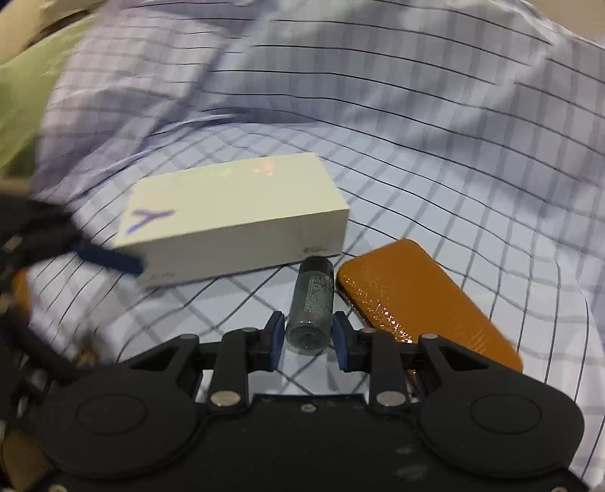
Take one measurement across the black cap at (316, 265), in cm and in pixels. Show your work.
Actual size ≈ 2.4 cm
Edges: (301, 263), (333, 268)
Apparent size = √((333 - 301)² + (268 - 263)²) = 32 px
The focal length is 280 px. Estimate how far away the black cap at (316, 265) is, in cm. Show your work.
Depth = focal length · actual size / apparent size = 280 · 2.4 / 32 = 21.0 cm
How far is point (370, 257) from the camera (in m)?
0.223
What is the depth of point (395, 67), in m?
0.313
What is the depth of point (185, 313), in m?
0.202
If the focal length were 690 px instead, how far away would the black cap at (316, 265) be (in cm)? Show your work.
Depth = focal length · actual size / apparent size = 690 · 2.4 / 32 = 51.8 cm
